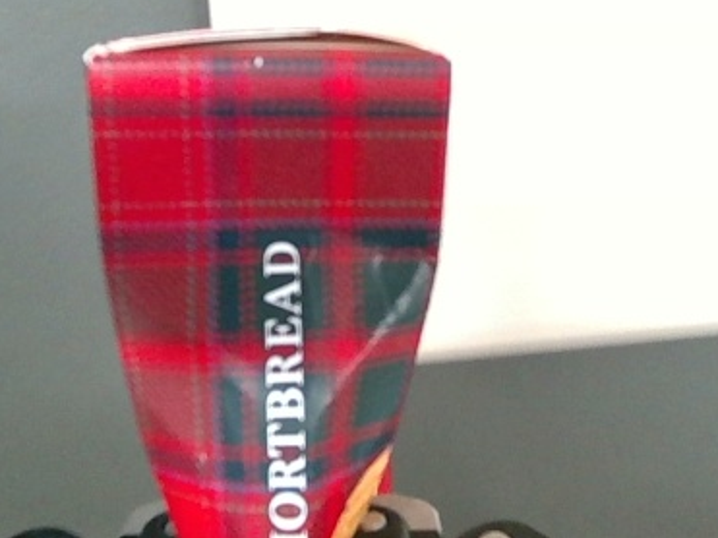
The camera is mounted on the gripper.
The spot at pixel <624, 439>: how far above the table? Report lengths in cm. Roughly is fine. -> 0 cm
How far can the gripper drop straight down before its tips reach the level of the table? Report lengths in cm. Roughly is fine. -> 24 cm
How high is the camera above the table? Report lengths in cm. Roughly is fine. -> 39 cm
